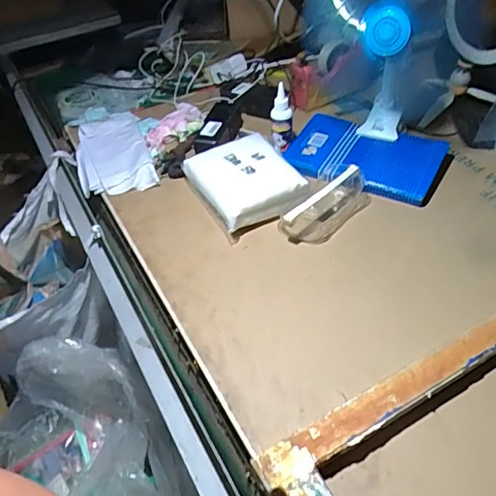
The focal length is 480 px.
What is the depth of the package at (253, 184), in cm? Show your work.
Edges: (221, 145), (277, 216)
Real size ≈ 16.4 cm
Size in the image = √((277 - 221)² + (216 - 145)²) = 90 px
Depth = focal length · real size / size in the image = 480 · 16.4 / 90 = 87.5 cm
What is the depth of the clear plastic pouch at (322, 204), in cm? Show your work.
Edges: (285, 234), (363, 175)
Real size ≈ 16.5 cm
Size in the image = √((363 - 285)² + (234 - 175)²) = 98 px
Depth = focal length · real size / size in the image = 480 · 16.5 / 98 = 80.8 cm
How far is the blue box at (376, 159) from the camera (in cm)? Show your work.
Edges: (286, 147), (437, 184)
Real size ≈ 29.5 cm
Size in the image = √((437 - 286)² + (184 - 147)²) = 155 px
Depth = focal length · real size / size in the image = 480 · 29.5 / 155 = 91.4 cm
